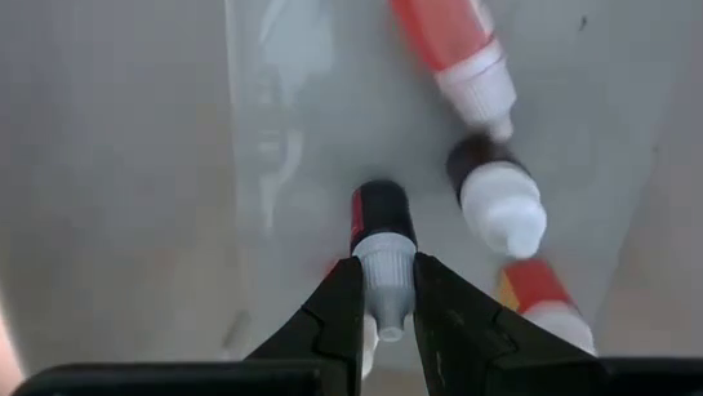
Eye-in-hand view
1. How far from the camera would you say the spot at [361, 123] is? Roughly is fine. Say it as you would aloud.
Twelve centimetres.
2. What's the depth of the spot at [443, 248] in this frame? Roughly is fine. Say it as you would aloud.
Thirteen centimetres.
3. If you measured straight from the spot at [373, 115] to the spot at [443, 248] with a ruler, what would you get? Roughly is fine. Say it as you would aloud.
Five centimetres.
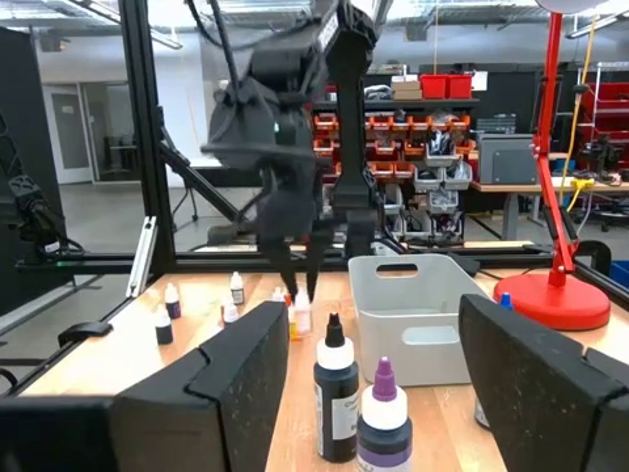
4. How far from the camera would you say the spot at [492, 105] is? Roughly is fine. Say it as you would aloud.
Four hundred fifty-five centimetres.
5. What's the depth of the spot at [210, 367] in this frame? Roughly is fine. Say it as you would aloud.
Seven centimetres.
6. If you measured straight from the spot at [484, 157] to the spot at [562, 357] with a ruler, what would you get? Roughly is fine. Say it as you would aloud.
Two hundred forty-two centimetres.
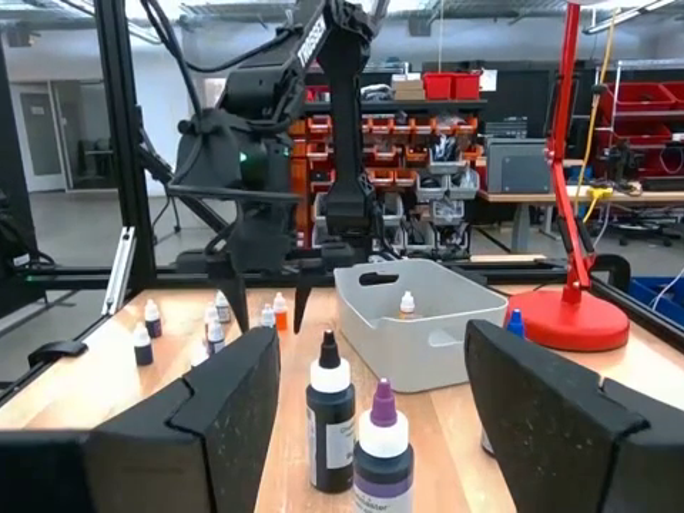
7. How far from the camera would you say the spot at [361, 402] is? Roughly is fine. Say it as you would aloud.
Forty-four centimetres.
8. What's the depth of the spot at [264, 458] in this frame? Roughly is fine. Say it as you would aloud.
Nine centimetres.
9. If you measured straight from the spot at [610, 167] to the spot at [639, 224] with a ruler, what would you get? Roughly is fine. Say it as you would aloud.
Two hundred fifteen centimetres.
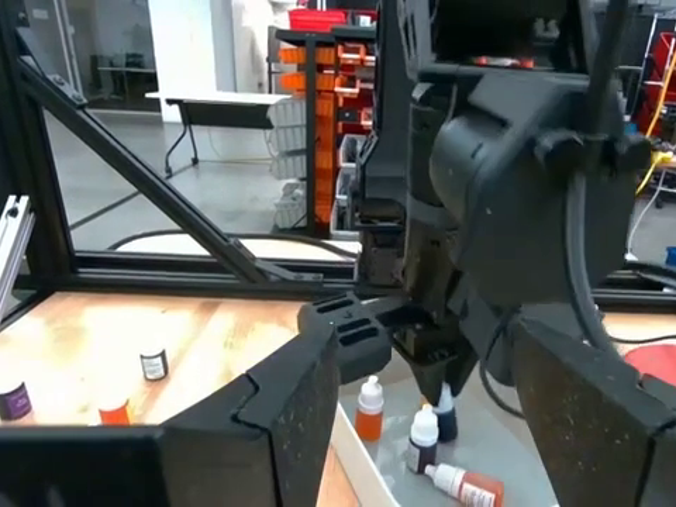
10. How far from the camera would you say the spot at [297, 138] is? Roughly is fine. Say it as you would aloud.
Two hundred forty-seven centimetres.
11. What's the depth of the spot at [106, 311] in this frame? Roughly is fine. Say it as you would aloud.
Forty-eight centimetres.
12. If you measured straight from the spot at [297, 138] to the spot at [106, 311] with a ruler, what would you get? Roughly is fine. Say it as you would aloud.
Two hundred ten centimetres.
